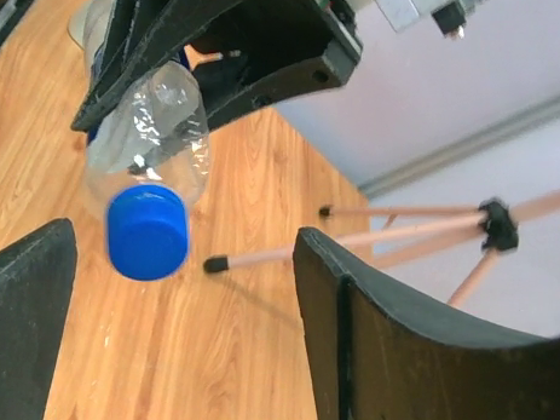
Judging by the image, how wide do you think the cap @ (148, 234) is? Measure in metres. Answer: 0.029 m
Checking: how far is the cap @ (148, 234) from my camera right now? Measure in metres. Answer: 0.177 m
